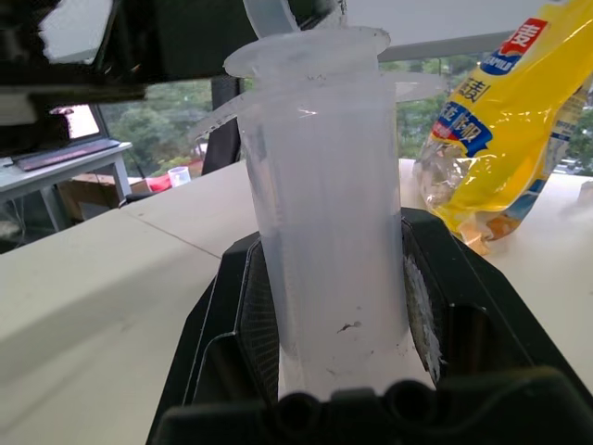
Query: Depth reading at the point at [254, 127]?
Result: About 3.0 in.
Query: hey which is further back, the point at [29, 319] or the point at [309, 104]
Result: The point at [29, 319].
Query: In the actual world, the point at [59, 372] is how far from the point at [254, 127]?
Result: About 10.7 in.
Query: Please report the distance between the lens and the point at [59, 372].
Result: About 10.1 in.
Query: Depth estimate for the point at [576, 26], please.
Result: About 10.9 in.
